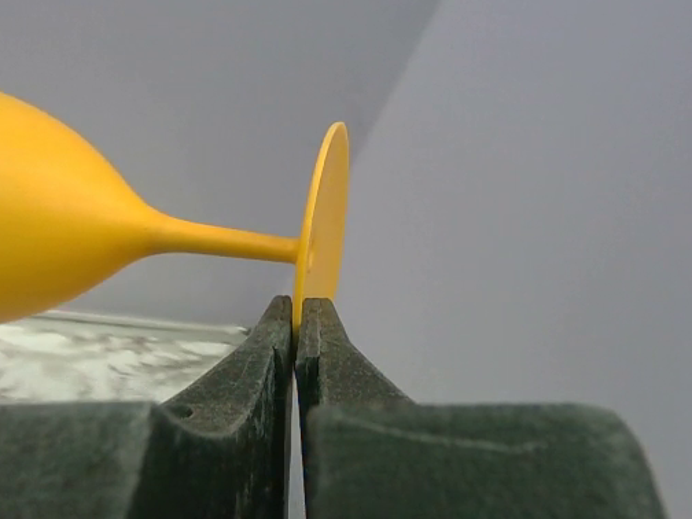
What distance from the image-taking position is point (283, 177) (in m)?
0.690

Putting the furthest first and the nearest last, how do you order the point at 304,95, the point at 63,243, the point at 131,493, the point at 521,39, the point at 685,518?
the point at 304,95
the point at 521,39
the point at 685,518
the point at 63,243
the point at 131,493

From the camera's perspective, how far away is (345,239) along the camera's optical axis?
0.690 metres

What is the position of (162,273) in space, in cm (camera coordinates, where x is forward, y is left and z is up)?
(74.9, 25.7, -2.0)

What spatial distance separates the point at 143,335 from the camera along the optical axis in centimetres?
76.9

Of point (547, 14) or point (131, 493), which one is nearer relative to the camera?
point (131, 493)

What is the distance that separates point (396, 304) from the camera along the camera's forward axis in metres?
0.577

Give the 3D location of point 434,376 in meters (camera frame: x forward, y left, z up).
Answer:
(0.510, -0.082, -0.109)

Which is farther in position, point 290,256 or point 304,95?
point 304,95

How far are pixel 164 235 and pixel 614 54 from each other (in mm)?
361

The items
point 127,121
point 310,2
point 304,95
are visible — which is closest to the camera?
point 310,2

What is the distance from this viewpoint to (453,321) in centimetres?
49.7

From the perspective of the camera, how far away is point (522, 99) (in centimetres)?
45.6

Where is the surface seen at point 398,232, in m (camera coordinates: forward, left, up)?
(0.592, -0.057, 0.029)

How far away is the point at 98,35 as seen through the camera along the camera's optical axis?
0.509 meters

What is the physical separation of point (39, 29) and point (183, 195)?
9.52 inches

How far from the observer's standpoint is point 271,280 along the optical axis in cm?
81.9

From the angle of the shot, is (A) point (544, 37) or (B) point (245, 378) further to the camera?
(A) point (544, 37)

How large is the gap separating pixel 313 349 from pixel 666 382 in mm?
301

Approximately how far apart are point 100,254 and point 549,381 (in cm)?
34.3

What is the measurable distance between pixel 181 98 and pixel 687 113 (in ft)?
1.536

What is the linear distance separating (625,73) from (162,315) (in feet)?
2.197

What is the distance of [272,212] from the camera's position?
72.7cm
